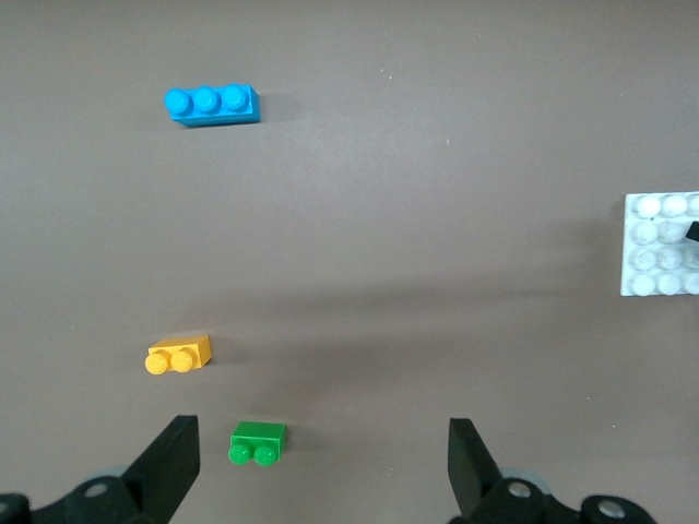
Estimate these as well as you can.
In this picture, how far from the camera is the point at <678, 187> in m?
0.52 m

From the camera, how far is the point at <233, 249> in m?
0.53 m

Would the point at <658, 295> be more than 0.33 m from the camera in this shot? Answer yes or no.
yes

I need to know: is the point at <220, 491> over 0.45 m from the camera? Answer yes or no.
yes

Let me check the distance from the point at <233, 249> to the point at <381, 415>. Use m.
0.29 m

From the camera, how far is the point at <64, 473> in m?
0.58 m

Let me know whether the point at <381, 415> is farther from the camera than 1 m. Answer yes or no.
no

